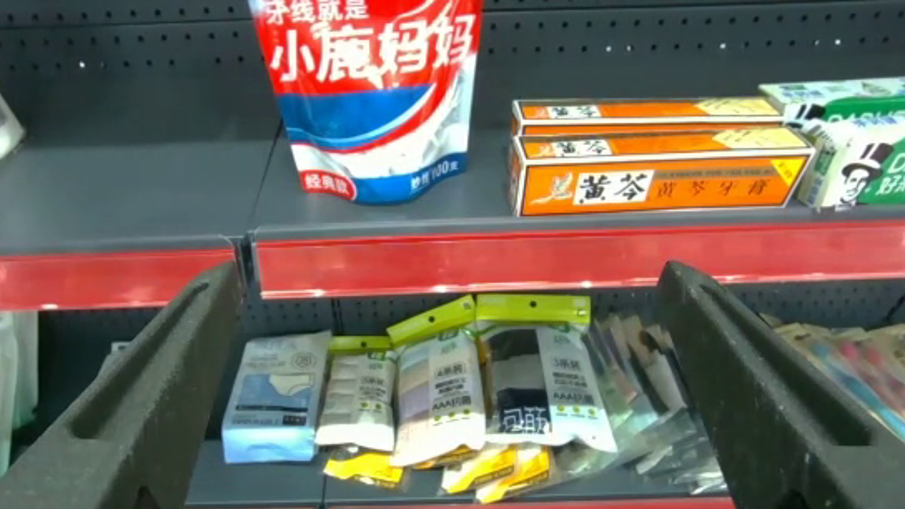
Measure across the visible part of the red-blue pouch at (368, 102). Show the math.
True span ≈ 13.1 cm
Opposite edges: (278, 102), (471, 102)
Apparent span = 471 − 278 = 193 px
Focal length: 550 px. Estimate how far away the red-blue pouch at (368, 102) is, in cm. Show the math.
Depth = focal length × true span ÷ apparent span = 550 × 13.1 ÷ 193 = 37.3 cm
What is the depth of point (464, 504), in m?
0.682
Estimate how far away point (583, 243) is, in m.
0.369
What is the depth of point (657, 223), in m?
0.369
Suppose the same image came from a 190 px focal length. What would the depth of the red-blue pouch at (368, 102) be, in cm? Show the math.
Depth = focal length × true span ÷ apparent span = 190 × 13.1 ÷ 193 = 12.9 cm
